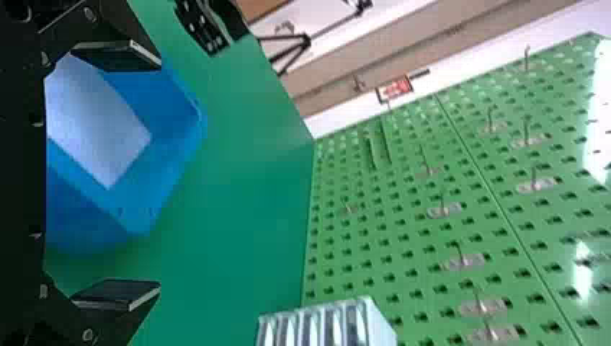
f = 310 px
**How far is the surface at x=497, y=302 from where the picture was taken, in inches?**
Depth: 22.1in.

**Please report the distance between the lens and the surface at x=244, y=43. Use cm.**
Its depth is about 98.2cm.

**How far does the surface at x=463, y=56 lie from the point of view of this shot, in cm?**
Looks like 146.7cm.

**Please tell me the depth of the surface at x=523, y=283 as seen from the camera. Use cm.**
Maybe 56.3cm.

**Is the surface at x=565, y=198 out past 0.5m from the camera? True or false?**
True

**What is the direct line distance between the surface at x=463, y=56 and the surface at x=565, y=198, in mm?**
They're about 1042mm apart.

